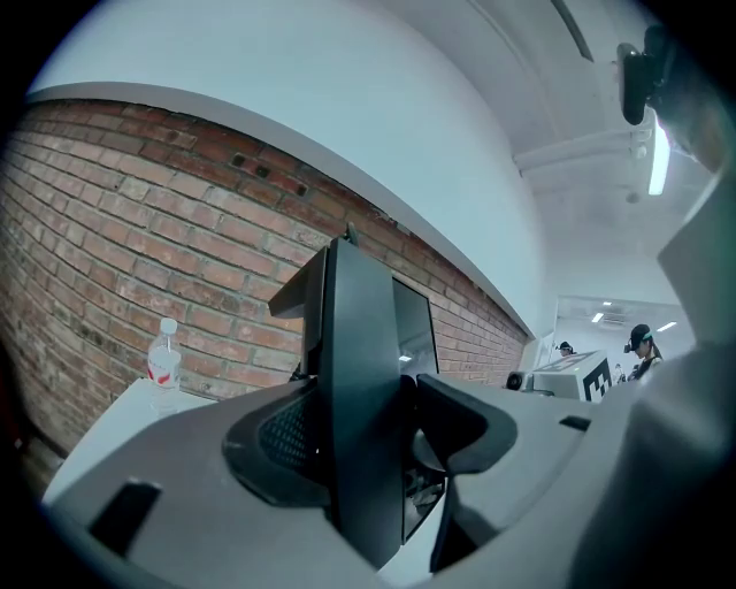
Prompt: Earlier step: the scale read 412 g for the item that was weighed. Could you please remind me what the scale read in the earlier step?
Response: 412 g

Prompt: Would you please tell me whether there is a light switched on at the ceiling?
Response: Yes, a ceiling light is on.

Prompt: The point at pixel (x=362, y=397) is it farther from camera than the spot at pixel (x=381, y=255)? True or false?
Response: False

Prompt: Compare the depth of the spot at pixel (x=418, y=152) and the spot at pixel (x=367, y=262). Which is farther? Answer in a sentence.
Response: I'd go with the spot at pixel (x=418, y=152).

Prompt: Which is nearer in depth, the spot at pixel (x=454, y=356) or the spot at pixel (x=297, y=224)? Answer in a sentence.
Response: The spot at pixel (x=297, y=224) sits closer.

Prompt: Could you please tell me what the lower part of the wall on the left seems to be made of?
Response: Reddish brick

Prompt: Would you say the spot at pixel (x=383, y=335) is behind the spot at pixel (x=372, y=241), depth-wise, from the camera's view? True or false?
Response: False

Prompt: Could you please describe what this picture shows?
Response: A wide-angle view from a gripper shows a dark upright object with a screen-like panel, a clear bottle on a white surface, a wall, and people wearing headgear in the background.

